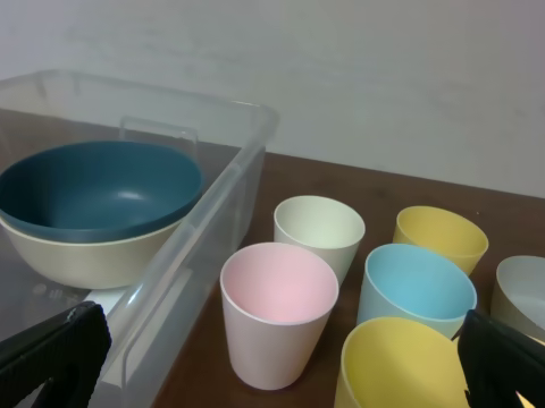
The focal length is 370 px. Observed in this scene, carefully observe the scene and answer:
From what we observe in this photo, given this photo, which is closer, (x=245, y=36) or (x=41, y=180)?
(x=41, y=180)

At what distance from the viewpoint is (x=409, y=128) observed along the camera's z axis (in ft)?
1.882

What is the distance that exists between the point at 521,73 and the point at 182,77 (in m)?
0.505

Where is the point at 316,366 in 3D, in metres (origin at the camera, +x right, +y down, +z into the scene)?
(0.034, 0.126, 0.283)

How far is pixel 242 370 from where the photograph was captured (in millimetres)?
255

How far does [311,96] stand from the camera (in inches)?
22.63

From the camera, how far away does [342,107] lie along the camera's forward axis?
0.575 metres

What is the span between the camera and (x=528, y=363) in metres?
0.067

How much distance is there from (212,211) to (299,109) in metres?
0.405

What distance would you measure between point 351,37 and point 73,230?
45.0 centimetres

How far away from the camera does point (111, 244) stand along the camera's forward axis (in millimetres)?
265

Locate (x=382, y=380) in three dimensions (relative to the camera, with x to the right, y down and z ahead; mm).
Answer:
(69, 111, 230)

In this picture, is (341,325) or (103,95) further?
(103,95)

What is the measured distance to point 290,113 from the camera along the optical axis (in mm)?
594

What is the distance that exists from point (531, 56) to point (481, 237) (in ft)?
1.127

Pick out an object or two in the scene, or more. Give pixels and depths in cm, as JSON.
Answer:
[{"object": "cream bowl", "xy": [77, 255], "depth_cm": 26.5}]

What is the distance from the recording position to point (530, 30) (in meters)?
0.483

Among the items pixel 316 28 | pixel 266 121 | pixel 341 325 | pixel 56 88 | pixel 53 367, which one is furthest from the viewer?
pixel 316 28
